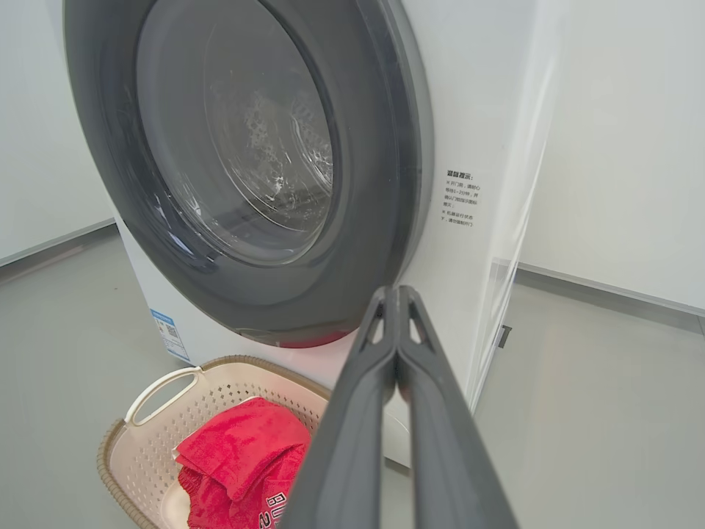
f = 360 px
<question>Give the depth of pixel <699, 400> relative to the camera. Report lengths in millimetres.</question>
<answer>Maybe 582 millimetres.</answer>
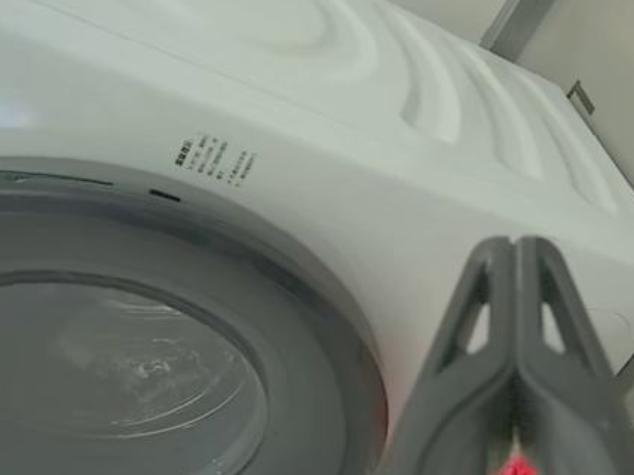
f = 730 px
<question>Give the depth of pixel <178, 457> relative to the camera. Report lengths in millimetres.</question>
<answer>Maybe 680 millimetres.</answer>
